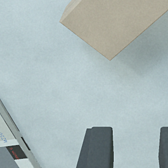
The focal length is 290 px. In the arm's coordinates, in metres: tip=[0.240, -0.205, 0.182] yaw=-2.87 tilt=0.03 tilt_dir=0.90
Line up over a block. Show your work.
Block: at (120, 1)
Going straight down, the gripper lands at: (135, 23)
Error right in the image ≈ -0.010 m
Error up in the image ≈ 0.016 m
Image right, in the arm's axes = (cos(yaw), sin(yaw)) = (cos(-2.87), sin(-2.87)) = (-0.963, -0.268)
Image up, in the arm's axes = (-sin(yaw), cos(yaw)) = (0.268, -0.963)
Move = error right × image right + error up × image up = -0.010 × (-0.963, -0.268) + 0.016 × (0.268, -0.963) = (0.014, -0.013) m
Target = tip + move = (0.240, -0.205) + (0.014, -0.013) = (0.254, -0.218) m
Distance to move = √(0.014² + (-0.013)²) = 0.019 m
Lined up already (within 0.02 m)? 0.019 < 0.02, so yes
